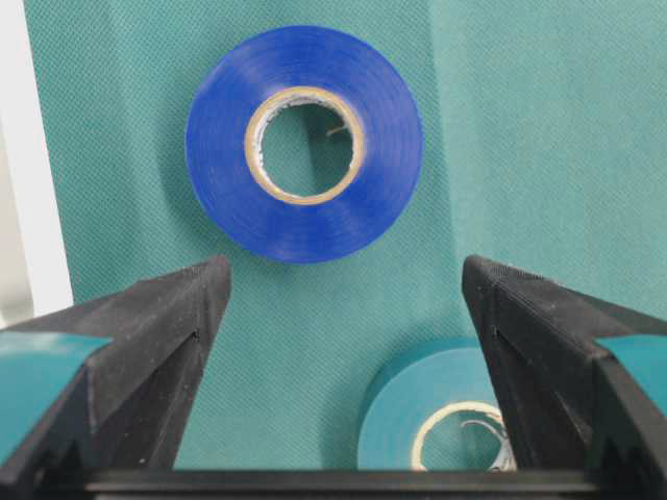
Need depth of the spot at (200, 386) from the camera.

22.8 cm, roughly.

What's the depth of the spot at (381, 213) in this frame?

Depth: 21.0 cm.

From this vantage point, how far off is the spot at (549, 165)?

It's 22.6 cm away.

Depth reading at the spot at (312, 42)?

It's roughly 20.5 cm from the lens.

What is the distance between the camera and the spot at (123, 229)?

Looks like 22.5 cm.

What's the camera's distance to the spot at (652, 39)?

Roughly 22.4 cm.

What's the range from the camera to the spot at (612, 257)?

Roughly 22.8 cm from the viewpoint.

